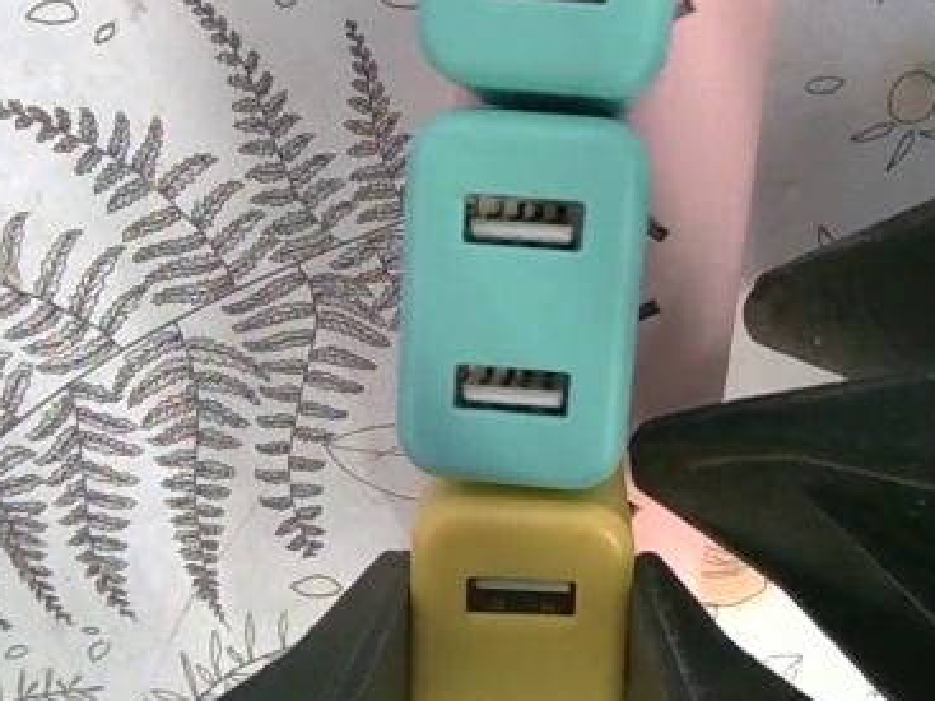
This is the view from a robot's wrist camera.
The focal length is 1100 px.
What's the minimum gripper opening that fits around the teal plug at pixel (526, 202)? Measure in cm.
2.5
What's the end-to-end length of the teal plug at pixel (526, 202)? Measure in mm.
39
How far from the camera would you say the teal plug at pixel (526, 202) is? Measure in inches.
4.5
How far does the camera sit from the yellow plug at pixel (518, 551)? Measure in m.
0.124
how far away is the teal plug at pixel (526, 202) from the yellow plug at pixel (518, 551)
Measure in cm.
3.9
